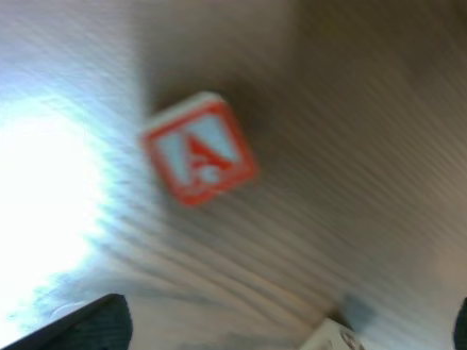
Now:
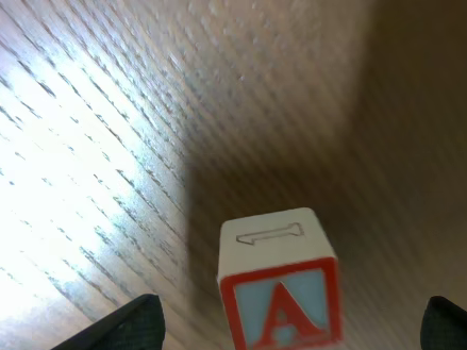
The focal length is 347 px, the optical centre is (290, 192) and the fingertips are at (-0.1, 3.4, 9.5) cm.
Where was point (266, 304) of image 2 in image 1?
[183, 151]
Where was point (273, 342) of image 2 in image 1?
[202, 182]
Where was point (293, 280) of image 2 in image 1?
[197, 128]
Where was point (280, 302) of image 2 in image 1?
[195, 148]
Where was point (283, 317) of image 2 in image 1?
[203, 160]
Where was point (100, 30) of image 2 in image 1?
out of view
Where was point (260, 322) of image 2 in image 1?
[186, 168]
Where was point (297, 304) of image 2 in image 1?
[208, 147]
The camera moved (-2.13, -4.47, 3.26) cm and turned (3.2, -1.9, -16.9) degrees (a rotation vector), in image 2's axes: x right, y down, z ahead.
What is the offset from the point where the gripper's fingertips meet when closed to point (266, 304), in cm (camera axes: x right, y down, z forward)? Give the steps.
Match in image 1: (183, 151)
Lens distortion: small
Corrected for the turn = (183, 151) rotated by (-3.2, 1.9, 16.9) degrees = (209, 143)
Shift in y = 143 − 304 = -161 px
Pixels from centre = 143 − 192 = -49 px
Depth = (focal length × move down − pixels from centre × move ahead) / shift = (347 × (-4.47) − (-49) × 3.26) / (-161) = (-1551.09 − (-159.74)) / (-161) = -1391.35 / (-161) = 8.6 cm
Right of the camera = (x − centre x) × depth / focal length = (266 − 290) × 8.6 / 347 = -0.6 cm
Down from the camera = (y − centre y) × depth / focal length = (304 − 192) × 8.6 / 347 = 2.8 cm
From the fingertips = (right, down, depth) − fingertips = (-0.6, 2.8, 8.6) − (-0.1, 3.4, 9.5) = (-0.5, -0.6, -0.9) cm
Between the fingers? yes
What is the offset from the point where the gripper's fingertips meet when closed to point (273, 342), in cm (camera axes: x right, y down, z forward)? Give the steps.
Match in image 1: (202, 182)
Lens distortion: small
Corrected for the turn = (202, 182) rotated by (-3.2, 1.9, 16.9) degrees = (218, 178)
Shift in y = 178 − 342 = -164 px
Pixels from centre = 178 − 192 = -14 px
Depth = (focal length × move down − pixels from centre × move ahead) / shift = (347 × (-4.47) − (-14) × 3.26) / (-164) = (-1551.09 − (-45.64)) / (-164) = -1505.45 / (-164) = 9.2 cm
Right of the camera = (x − centre x) × depth / focal length = (273 − 290) × 9.2 / 347 = -0.5 cm
Down from the camera = (y − centre y) × depth / focal length = (342 − 192) × 9.2 / 347 = 4.0 cm
From the fingertips = (right, down, depth) − fingertips = (-0.5, 4.0, 9.2) − (-0.1, 3.4, 9.5) = (-0.4, 0.6, -0.3) cm
Between the fingers? yes
